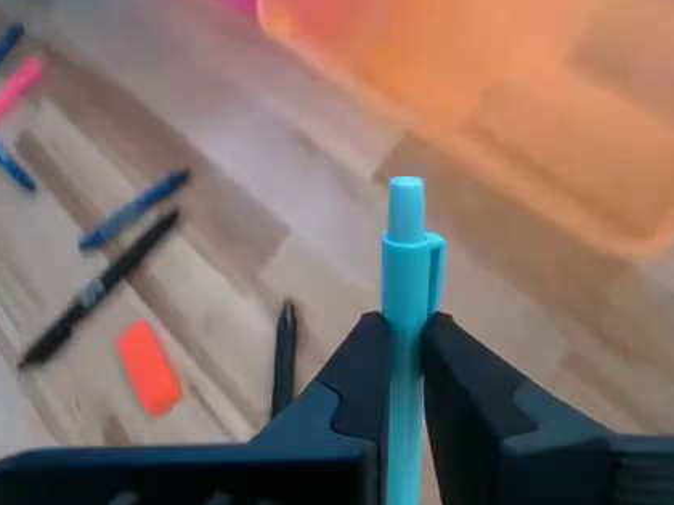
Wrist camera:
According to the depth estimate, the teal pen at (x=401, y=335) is 10.0 cm from the camera.
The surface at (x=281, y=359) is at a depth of 25.7 cm.
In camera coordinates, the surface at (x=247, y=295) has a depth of 27.5 cm.
